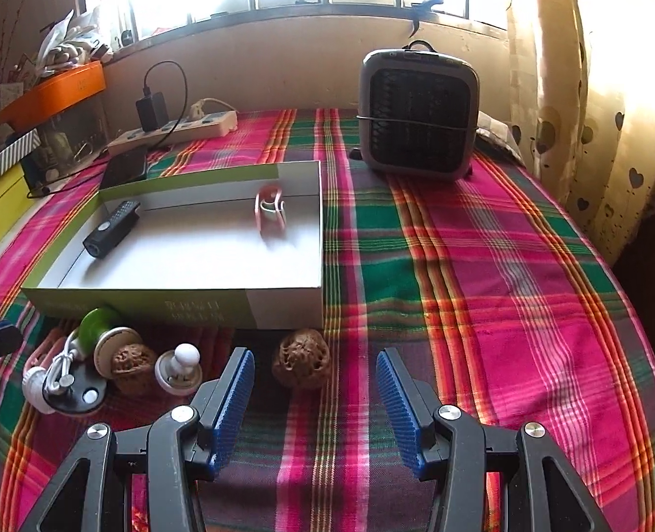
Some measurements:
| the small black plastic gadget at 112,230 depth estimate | 21.8 cm |
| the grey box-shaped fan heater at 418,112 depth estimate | 24.7 cm |
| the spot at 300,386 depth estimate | 13.2 cm |
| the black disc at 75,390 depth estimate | 11.2 cm |
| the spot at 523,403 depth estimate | 12.6 cm |
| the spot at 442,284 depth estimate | 19.2 cm |
